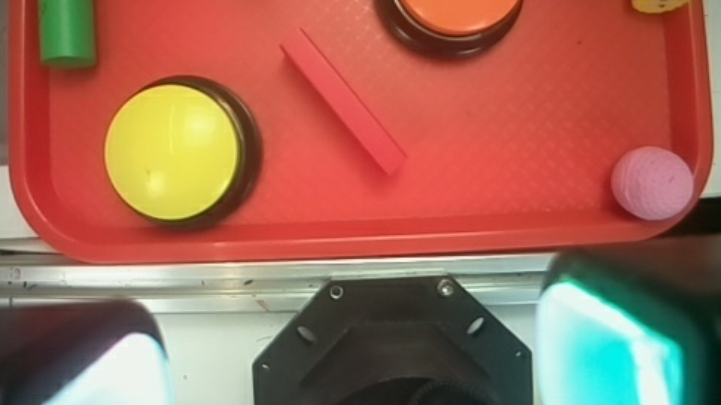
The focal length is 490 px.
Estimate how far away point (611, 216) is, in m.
0.283
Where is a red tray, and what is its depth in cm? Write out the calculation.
Location: (513, 136)
Edges: (11, 25), (703, 25)
Apparent span = 703 - 11 = 692 px
Real span ≈ 40.8 cm
Distance from the camera = focal length * real span / apparent span = 490 * 40.8 / 692 = 28.9 cm
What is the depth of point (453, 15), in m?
0.256
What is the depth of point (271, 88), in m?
0.290
